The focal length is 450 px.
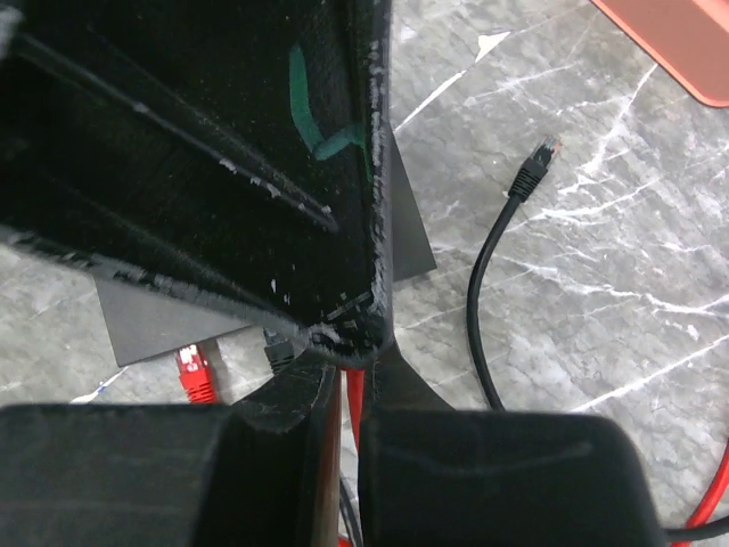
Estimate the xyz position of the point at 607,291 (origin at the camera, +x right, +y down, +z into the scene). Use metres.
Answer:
(0.132, 0.011, 0.250)

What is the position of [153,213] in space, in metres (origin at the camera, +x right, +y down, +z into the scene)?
(-0.035, -0.009, 0.070)

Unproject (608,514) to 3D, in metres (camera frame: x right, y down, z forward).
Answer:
(0.016, 0.016, 0.029)

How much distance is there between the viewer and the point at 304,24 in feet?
0.203

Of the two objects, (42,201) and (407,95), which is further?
(407,95)

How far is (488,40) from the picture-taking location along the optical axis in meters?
0.259

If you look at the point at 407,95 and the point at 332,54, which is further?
the point at 407,95

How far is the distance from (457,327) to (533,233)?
0.225ft

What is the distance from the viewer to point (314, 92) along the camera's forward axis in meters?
0.067

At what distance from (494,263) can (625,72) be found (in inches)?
5.57

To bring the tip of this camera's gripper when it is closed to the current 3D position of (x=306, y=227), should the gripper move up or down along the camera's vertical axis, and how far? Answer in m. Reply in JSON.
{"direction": "up", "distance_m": 0.026}

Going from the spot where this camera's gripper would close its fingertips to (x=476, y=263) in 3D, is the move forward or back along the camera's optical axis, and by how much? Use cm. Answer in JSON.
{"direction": "forward", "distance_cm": 9.6}

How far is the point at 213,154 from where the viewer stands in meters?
0.065

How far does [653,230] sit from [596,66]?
102 millimetres

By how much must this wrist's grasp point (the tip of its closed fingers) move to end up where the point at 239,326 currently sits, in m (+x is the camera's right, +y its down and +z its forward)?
(-0.058, 0.008, 0.065)

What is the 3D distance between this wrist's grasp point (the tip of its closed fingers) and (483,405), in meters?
0.124

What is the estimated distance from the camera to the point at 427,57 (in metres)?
0.256

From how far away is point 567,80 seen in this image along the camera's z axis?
10.25 inches

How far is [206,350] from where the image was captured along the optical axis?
0.767ft

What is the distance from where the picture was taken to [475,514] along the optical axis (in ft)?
0.097

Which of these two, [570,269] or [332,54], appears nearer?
[332,54]

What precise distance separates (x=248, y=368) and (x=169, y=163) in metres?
0.184

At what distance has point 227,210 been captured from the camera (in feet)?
0.237

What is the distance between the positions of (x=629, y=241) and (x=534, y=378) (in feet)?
0.315

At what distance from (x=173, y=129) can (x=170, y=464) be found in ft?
0.154
